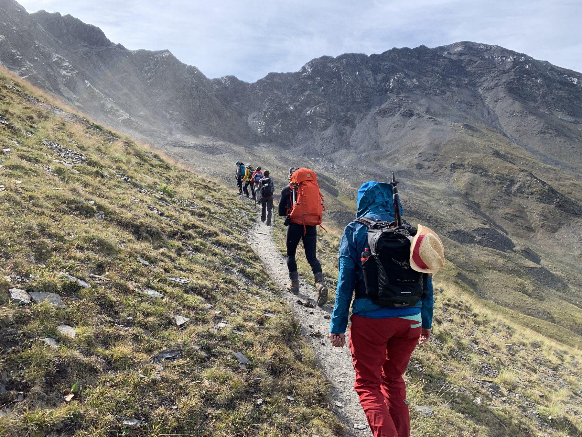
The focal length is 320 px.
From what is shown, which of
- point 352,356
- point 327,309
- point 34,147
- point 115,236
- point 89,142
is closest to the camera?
point 352,356

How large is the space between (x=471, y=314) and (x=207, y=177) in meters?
18.2

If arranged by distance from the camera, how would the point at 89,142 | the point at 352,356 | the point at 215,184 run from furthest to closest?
the point at 215,184
the point at 89,142
the point at 352,356

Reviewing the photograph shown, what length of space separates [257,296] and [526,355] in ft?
41.0

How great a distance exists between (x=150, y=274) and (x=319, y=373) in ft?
11.2

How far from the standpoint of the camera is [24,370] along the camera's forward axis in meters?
3.11

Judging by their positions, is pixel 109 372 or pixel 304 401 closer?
pixel 109 372

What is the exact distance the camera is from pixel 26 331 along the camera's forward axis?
3479 mm

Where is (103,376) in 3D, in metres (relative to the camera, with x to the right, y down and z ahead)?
(-1.99, 1.68, 3.40)

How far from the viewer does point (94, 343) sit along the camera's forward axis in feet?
12.3

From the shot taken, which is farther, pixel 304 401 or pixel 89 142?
pixel 89 142

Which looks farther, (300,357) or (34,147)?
(34,147)

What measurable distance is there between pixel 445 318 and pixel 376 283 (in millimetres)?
11275

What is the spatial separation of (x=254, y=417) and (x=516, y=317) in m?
33.9

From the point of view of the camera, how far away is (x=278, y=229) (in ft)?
50.4

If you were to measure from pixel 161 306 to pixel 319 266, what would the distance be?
386 centimetres

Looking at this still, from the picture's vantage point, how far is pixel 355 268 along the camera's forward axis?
3605 millimetres

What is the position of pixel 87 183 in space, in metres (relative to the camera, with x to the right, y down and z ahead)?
(-5.49, -0.95, 8.63)

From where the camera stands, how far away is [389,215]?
3.96 m

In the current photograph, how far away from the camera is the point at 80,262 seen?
5.06m

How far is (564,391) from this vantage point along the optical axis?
9.98 metres

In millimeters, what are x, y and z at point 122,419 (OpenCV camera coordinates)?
(-1643, 1952, 3119)

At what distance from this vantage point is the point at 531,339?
1666 centimetres
